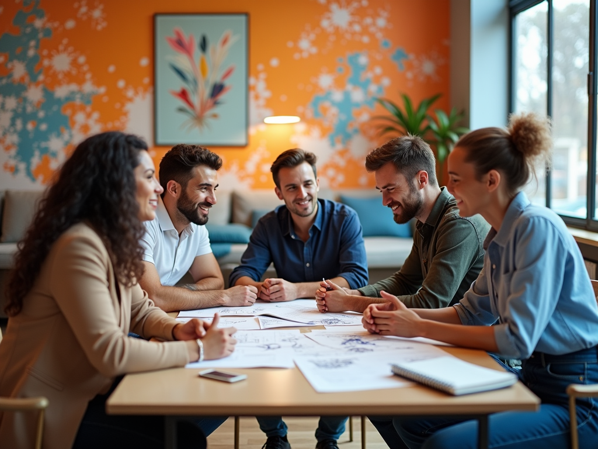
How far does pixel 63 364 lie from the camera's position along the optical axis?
1364 millimetres

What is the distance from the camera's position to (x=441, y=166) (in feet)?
17.3

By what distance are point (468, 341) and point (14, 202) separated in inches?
185

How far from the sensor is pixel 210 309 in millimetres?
2059

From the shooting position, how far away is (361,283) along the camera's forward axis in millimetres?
2531

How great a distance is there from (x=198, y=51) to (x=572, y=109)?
334cm

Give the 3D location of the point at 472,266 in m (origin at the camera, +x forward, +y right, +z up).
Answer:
(2.03, 0.61, -0.15)

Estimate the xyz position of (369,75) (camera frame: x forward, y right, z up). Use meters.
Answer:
(5.60, 0.68, 1.45)

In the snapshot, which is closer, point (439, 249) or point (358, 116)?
point (439, 249)

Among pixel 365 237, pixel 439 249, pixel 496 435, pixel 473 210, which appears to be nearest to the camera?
pixel 496 435

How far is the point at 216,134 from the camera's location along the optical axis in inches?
220

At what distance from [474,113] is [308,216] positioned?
123 inches

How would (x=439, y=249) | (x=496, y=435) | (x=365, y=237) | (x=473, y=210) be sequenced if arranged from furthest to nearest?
(x=365, y=237) → (x=439, y=249) → (x=473, y=210) → (x=496, y=435)

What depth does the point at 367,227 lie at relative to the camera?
5.04 metres

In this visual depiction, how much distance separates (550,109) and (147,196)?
3.63m

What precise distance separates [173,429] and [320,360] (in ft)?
1.28

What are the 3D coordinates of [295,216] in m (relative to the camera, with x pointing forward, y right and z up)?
(2.68, -0.01, 0.04)

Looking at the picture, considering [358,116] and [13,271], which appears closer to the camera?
[13,271]

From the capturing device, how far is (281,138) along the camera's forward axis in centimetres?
561

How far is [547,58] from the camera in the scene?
14.1 ft

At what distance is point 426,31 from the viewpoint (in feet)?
18.3

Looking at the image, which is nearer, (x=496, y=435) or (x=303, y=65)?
(x=496, y=435)

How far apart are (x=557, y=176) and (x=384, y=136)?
1.84m
